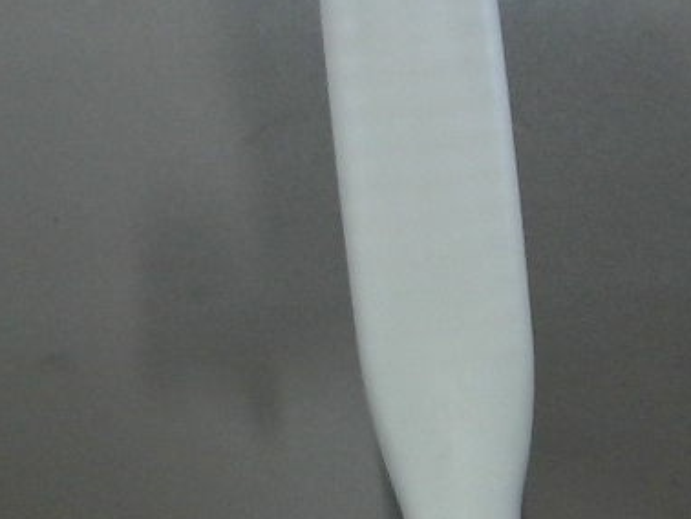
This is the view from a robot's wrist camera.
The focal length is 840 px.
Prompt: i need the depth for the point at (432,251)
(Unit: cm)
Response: 18.6 cm

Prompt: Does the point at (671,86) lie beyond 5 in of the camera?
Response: yes

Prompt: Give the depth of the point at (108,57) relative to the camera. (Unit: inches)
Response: 10.1 in

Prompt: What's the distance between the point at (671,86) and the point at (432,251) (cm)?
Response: 9.7 cm

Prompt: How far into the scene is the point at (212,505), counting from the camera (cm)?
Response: 25.3 cm

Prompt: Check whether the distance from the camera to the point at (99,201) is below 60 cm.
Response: yes

